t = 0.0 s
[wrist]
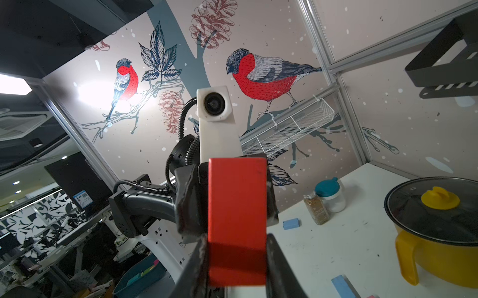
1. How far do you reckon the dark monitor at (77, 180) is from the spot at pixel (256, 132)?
32.6 in
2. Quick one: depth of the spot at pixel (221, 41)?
26.1 in
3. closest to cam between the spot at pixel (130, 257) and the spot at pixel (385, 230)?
the spot at pixel (385, 230)
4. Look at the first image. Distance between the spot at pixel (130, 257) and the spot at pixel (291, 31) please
65.1 in
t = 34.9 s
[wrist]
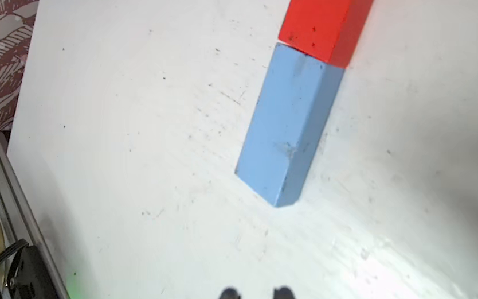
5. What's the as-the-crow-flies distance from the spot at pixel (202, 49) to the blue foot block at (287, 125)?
3.4 in
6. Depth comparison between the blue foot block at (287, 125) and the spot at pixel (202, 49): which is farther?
the spot at pixel (202, 49)
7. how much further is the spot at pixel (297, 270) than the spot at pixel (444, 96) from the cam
1.9 in
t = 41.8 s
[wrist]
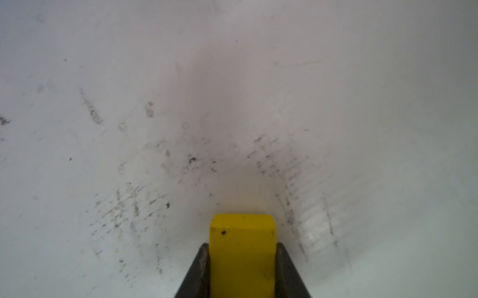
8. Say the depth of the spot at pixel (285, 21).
3.7 in
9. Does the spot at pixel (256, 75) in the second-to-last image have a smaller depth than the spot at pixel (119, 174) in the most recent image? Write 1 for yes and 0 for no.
0
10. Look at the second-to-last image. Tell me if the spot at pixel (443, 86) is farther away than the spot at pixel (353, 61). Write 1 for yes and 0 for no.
0
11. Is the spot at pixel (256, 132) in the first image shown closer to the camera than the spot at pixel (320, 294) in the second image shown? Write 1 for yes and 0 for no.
0
